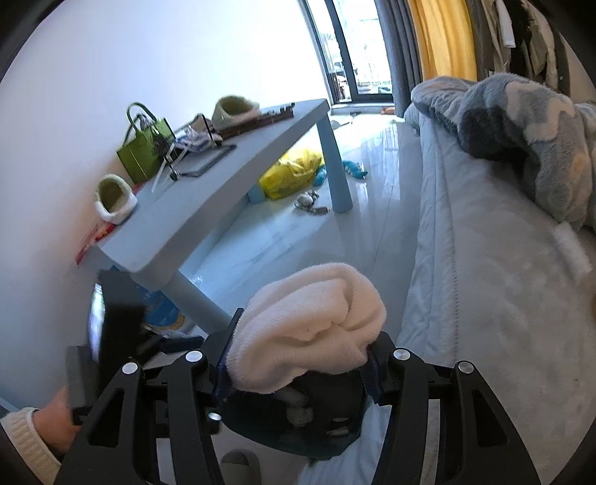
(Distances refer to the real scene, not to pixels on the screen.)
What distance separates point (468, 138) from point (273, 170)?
90.6cm

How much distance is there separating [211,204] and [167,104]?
680mm

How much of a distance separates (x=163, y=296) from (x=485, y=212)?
788 millimetres

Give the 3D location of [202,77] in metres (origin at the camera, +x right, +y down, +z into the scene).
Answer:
(-0.420, -0.764, 0.724)

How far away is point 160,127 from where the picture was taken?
22.39 inches

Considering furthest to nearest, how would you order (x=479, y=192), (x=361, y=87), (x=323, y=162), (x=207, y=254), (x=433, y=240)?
1. (x=361, y=87)
2. (x=323, y=162)
3. (x=207, y=254)
4. (x=433, y=240)
5. (x=479, y=192)

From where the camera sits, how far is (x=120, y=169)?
55.6 cm

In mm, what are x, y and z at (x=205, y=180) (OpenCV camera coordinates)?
(-172, -133, 388)

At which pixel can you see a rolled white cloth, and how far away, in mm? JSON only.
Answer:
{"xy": [309, 313], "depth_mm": 70}

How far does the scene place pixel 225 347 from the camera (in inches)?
3.14

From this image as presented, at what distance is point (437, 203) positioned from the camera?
0.26 metres

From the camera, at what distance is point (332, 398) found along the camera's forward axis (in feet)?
1.51

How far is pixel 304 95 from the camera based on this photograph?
4.850 feet

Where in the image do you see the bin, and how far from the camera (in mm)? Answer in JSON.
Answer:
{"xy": [261, 436], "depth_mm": 265}

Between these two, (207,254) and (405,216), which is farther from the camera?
(207,254)

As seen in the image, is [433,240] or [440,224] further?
[433,240]

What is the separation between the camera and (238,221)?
1077mm

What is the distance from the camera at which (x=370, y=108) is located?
1.68m

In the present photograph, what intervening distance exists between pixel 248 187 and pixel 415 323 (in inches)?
13.43
